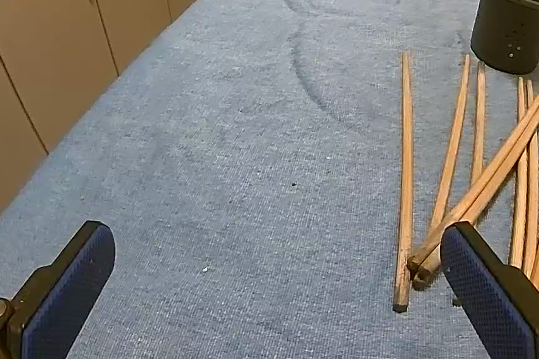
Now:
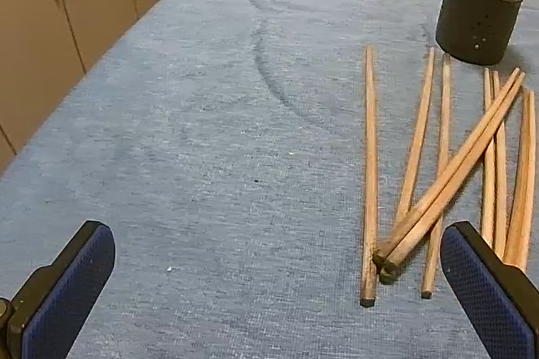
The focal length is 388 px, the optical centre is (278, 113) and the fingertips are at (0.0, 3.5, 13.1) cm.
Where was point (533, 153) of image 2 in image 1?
out of view
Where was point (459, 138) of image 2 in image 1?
[493, 146]
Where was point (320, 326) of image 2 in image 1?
[353, 330]
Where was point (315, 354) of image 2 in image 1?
[347, 357]
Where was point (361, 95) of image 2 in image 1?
[398, 101]
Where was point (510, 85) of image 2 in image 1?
out of view
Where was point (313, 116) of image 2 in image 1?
[351, 121]
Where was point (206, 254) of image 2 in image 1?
[242, 256]
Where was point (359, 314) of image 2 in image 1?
[392, 319]
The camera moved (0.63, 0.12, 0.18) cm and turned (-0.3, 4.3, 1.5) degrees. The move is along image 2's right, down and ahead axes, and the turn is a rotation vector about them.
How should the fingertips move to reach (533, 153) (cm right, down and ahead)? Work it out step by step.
Same point in image 1: out of view, so can't triangulate
Estimated depth ≈ 22.6 cm
Right of the camera ≈ 17.7 cm
Down from the camera ≈ 2.8 cm
Offset = (right, down, depth) − fingertips = (17.7, 2.8, 22.6) − (0.0, 3.5, 13.1) = (17.7, -0.7, 9.5) cm
Between the fingers? no
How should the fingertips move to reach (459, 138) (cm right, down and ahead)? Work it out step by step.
Same point in image 1: (493, 146)
Lens distortion: too large to triangulate
Estimated depth ≈ 25.3 cm
Right of the camera ≈ 12.8 cm
Down from the camera ≈ 1.8 cm
Offset = (right, down, depth) − fingertips = (12.8, 1.8, 25.3) − (0.0, 3.5, 13.1) = (12.8, -1.7, 12.2) cm
Between the fingers? no
